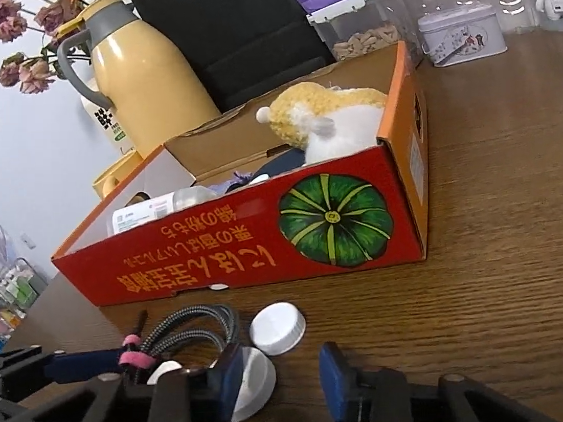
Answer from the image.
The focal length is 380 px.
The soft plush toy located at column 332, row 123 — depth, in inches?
Around 8.3 in.
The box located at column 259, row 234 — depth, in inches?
Around 8.1 in.
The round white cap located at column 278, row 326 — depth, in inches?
Around 7.6 in.
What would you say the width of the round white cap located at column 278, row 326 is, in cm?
Around 2.8 cm.
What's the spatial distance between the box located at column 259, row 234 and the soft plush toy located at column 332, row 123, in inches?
Around 3.1 in.
